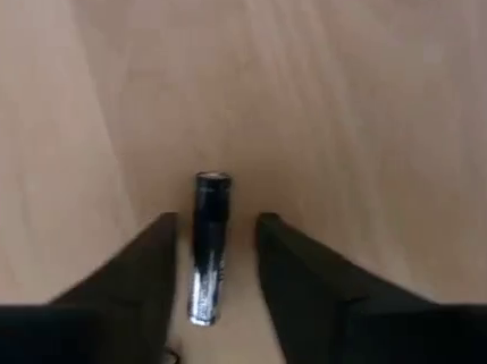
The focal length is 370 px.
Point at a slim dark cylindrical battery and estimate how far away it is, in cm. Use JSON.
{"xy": [208, 247], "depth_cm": 8.9}
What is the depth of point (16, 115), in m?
0.093
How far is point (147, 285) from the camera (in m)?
0.063
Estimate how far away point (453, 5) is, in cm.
7.4
